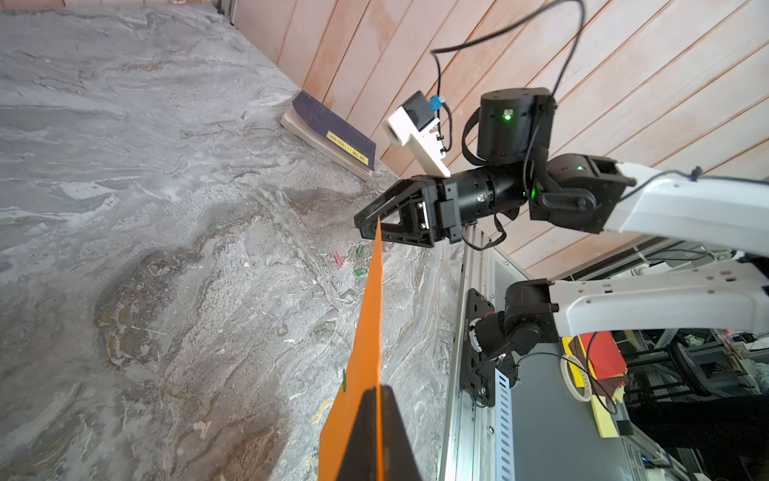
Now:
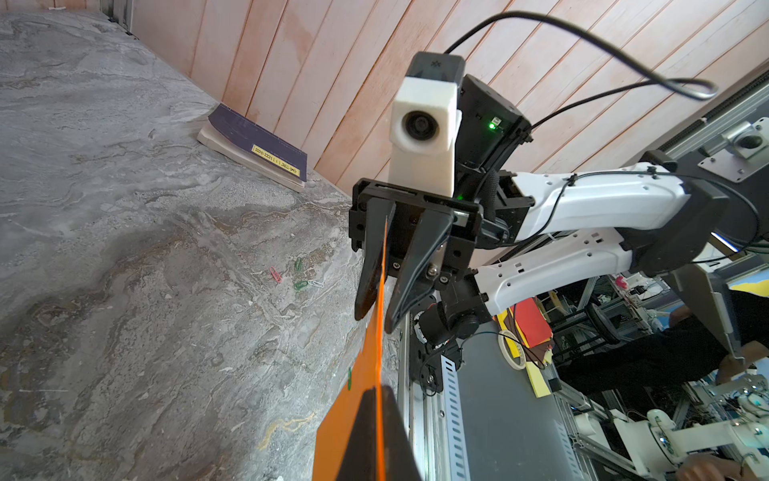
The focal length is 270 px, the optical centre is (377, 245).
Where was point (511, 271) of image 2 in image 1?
[595, 290]
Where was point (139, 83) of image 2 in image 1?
[237, 69]
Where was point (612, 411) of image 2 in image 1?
[697, 475]
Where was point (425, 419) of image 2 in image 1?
[474, 432]
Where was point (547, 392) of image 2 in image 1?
[614, 434]
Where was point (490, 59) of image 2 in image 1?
[594, 47]
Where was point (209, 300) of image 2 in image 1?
[279, 274]
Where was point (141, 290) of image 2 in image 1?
[225, 256]
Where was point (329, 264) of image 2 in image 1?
[388, 256]
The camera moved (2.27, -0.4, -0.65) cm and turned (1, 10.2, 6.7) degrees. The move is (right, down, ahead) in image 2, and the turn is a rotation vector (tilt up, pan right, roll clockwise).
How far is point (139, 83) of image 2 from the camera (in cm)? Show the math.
Same point in image 1: (237, 69)
Lens distortion: small, but non-square pixels can throw off triangulation
Depth ≈ 43.0 cm
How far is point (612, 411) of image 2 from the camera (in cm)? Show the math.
Same point in image 1: (697, 475)
Lens distortion: small, but non-square pixels can throw off triangulation
Depth ≈ 77.6 cm
